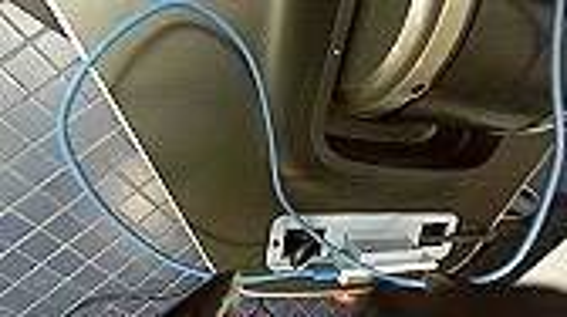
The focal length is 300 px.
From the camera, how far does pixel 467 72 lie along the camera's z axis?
0.549ft

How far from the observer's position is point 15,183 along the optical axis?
458 millimetres

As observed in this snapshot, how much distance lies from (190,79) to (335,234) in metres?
0.177

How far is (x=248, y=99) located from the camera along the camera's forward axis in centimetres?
21.3

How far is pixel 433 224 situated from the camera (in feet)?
1.044

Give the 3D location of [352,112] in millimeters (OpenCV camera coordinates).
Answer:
(50, -37, 208)

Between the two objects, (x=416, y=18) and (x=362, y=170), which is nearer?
(x=416, y=18)

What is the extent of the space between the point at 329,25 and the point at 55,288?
25.25 inches

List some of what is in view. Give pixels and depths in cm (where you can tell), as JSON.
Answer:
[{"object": "dark blue tiled floor", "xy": [52, 210], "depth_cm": 49.0}, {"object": "blue cable", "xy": [264, 109]}]

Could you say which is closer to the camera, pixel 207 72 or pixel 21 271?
pixel 207 72

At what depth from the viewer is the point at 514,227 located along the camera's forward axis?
761mm

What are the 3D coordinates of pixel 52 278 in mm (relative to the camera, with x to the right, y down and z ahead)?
(-403, 198, 535)

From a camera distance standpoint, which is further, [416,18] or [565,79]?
[565,79]

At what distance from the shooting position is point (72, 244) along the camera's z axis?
523 mm

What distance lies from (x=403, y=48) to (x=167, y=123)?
0.148 meters

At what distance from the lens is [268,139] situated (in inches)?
8.83

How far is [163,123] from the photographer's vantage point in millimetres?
197

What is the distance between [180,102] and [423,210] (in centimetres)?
25.3
